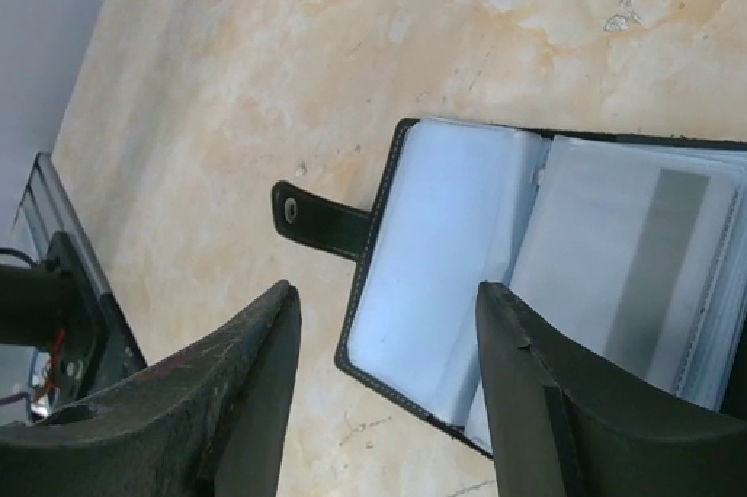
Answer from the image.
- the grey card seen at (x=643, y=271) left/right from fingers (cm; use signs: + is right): 6.4
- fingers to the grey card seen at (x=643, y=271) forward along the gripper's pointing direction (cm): 1.1
